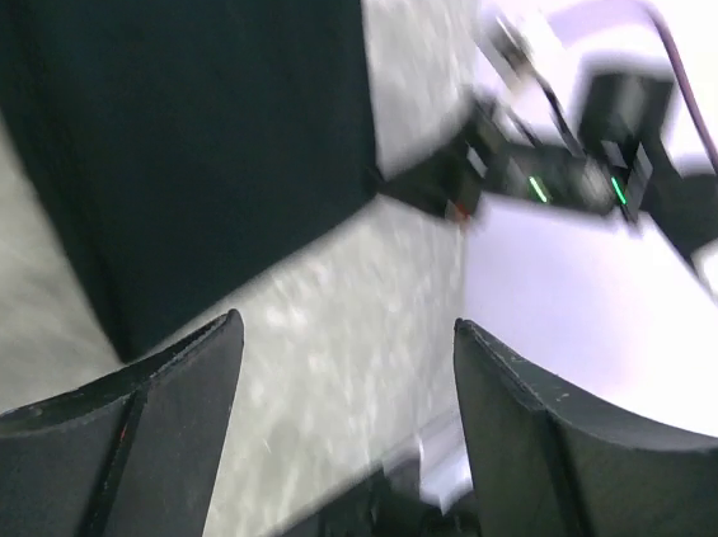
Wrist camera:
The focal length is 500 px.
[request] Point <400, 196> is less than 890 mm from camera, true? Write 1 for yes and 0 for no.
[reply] 1
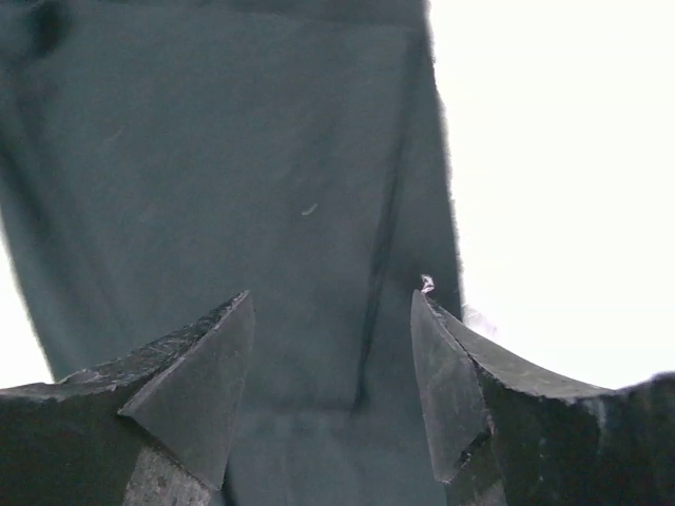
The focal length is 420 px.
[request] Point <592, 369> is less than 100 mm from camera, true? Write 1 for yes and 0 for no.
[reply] 0
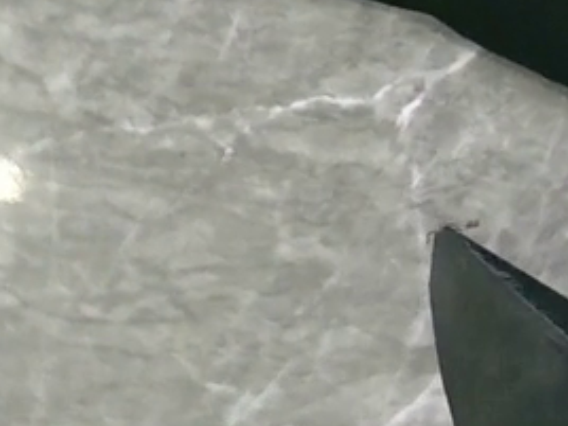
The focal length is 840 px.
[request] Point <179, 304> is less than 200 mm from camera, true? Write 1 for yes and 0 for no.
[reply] 0
